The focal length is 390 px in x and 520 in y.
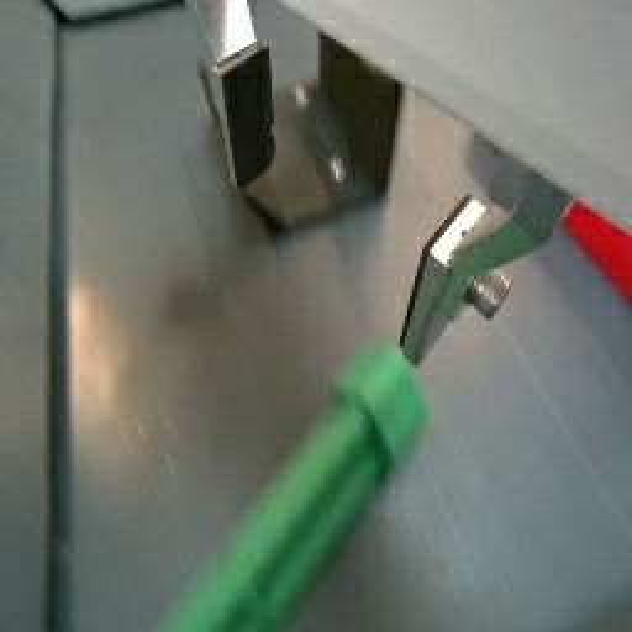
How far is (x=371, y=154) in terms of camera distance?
0.887 ft

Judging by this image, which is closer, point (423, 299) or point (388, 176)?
point (423, 299)

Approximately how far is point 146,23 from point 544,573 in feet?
1.58

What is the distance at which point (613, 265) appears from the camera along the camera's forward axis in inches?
9.40

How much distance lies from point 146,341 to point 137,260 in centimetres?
5.2

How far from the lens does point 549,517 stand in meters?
0.18

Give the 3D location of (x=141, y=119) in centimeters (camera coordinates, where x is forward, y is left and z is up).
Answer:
(32.7, 14.3, 12.6)

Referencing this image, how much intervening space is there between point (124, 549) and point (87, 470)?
0.04 meters

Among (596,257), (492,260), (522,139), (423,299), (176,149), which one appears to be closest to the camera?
(522,139)

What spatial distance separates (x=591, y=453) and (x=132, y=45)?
45.3 cm

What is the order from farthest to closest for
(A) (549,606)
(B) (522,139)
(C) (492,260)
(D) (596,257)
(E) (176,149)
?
(E) (176,149)
(D) (596,257)
(A) (549,606)
(C) (492,260)
(B) (522,139)

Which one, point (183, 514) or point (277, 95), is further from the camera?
point (277, 95)

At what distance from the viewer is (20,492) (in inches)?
6.78

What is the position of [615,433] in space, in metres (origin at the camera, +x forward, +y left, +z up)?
(0.200, -0.161, -0.046)

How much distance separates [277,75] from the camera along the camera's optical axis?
14.05 inches

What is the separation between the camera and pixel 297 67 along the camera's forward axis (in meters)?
0.36

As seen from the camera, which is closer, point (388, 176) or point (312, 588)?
point (312, 588)

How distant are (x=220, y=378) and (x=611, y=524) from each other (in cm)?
20.1

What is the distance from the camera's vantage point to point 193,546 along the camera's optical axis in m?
0.18

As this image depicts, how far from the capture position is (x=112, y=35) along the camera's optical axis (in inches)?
15.47

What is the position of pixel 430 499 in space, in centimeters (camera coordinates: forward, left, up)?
(18.6, -5.9, -6.7)

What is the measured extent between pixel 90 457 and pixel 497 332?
0.23 metres

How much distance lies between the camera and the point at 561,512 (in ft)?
0.60
